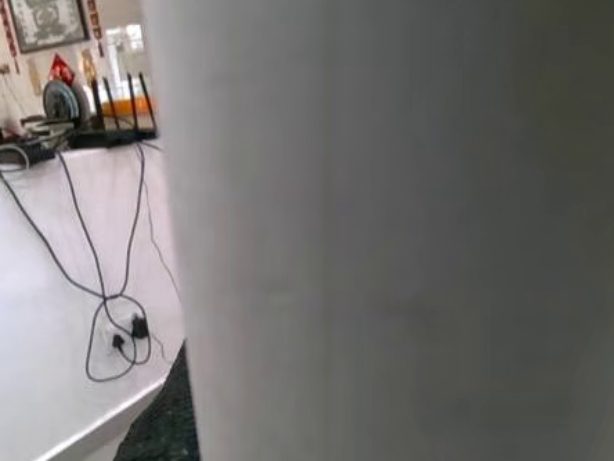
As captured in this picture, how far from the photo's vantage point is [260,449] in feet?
0.197

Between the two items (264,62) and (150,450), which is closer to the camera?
(264,62)

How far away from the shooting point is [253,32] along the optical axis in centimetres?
4.8

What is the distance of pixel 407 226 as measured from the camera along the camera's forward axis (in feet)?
0.161

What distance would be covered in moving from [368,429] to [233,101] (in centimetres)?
3.5

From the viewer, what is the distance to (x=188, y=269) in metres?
0.062

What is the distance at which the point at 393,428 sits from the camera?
0.179 ft

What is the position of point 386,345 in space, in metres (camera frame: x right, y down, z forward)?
(0.008, 0.011, 0.052)

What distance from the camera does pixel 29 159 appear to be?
114.8 cm

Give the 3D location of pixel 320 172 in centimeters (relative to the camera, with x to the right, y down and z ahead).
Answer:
(0.1, -0.5, 5.0)

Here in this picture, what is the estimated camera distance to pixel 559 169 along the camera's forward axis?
0.045 metres

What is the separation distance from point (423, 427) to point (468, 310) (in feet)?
0.043

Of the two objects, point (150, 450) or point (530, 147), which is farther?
point (150, 450)

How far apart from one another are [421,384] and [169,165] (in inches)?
1.38

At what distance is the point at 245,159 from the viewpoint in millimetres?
52

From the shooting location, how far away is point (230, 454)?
6.2cm

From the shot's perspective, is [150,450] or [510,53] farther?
[150,450]

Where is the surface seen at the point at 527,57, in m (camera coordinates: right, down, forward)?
(0.017, -0.013, 0.043)

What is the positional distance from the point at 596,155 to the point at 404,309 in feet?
0.067
